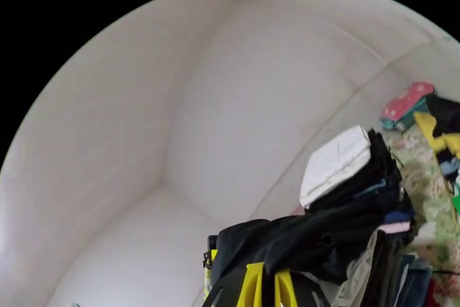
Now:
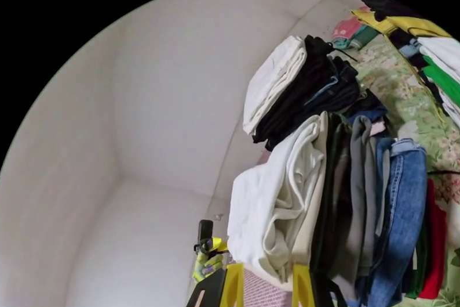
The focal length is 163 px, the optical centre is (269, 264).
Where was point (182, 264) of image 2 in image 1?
[191, 285]
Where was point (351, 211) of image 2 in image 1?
[377, 305]
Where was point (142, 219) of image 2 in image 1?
[168, 229]
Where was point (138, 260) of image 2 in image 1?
[152, 266]
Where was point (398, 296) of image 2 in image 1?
out of view
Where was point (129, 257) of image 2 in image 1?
[144, 259]
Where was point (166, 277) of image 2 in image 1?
[172, 292]
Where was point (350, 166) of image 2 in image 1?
[383, 275]
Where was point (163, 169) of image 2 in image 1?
[202, 192]
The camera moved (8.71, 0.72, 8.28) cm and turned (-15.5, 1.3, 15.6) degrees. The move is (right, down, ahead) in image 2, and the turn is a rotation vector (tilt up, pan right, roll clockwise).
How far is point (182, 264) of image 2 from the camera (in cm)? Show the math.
Same point in image 1: (191, 285)
Lens distortion: too large to triangulate
Estimated depth ≈ 181.2 cm
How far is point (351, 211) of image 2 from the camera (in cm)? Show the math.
Same point in image 1: (377, 305)
Lens distortion: too large to triangulate
Estimated depth ≈ 14.7 cm
